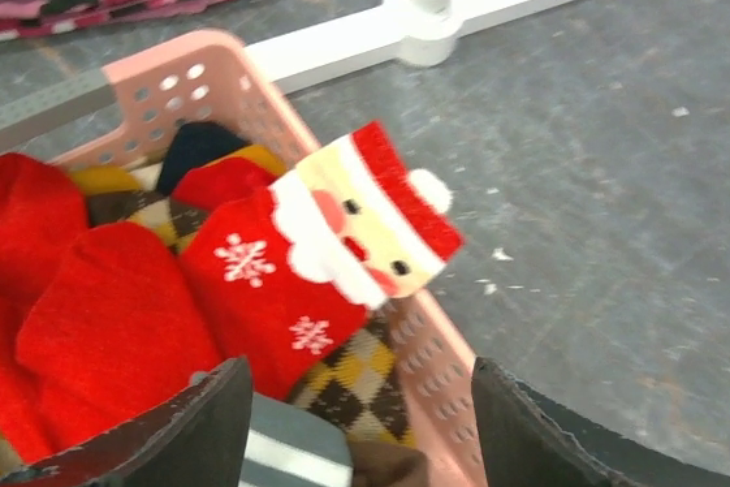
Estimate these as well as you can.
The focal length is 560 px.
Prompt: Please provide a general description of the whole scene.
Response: A pink perforated plastic basket holds a pile of red, patterned and grey fabric items, one of which is decorated with a Santa face and white snowflakes. A white bar extends behind the basket above a grey floor. Two dark gripper fingers are visible at the bottom of the picture.

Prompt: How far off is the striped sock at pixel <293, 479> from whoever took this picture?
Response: 0.207 m

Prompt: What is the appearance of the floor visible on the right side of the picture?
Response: The floor is dark grey with scattered pale specks and marks.

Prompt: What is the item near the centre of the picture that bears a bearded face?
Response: A red Santa Claus sock

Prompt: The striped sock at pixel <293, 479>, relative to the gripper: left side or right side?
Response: left

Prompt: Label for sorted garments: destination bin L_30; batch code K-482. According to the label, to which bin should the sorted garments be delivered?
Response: The sorted garments should be delivered to bin L_30.

